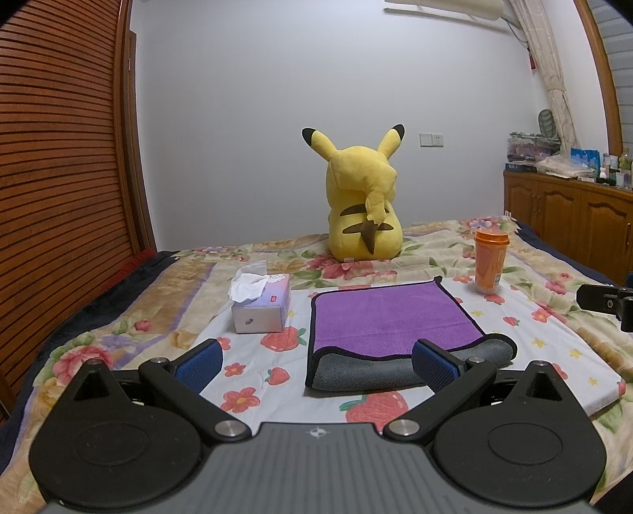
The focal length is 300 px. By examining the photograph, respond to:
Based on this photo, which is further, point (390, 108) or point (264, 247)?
point (390, 108)

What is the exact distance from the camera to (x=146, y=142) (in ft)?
5.296

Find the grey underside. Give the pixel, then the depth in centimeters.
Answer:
[368,370], 35.8 centimeters

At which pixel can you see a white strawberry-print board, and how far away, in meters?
(554,348), 0.353 meters

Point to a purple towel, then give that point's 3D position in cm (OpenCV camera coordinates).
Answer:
[380,320], at (10.9, 8.5, 51.5)

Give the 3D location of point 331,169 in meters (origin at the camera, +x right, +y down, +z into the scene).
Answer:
(0.037, -0.308, 0.835)

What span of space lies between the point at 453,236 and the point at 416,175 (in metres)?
0.911

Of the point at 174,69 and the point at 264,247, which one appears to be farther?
the point at 174,69

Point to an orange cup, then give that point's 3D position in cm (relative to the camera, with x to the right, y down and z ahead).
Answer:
(491, 261), at (35.9, -2.4, 54.0)

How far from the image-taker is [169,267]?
33.82 inches

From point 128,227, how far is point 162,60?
149.8 centimetres

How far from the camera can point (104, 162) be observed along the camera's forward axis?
26.90 inches

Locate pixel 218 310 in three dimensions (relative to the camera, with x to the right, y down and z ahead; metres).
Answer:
(-0.222, 0.084, 0.625)

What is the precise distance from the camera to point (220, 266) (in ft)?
3.000

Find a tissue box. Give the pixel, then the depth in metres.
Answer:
(263,305), 0.499 metres

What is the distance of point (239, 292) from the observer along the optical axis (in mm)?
515

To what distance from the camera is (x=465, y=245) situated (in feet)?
3.082

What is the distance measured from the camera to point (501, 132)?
163.6 centimetres

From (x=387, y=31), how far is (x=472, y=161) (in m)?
1.074

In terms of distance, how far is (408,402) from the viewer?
12.79 inches

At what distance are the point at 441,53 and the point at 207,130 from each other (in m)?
1.666

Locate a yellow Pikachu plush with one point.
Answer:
(364,202)

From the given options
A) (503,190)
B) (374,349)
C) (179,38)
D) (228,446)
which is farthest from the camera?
(503,190)
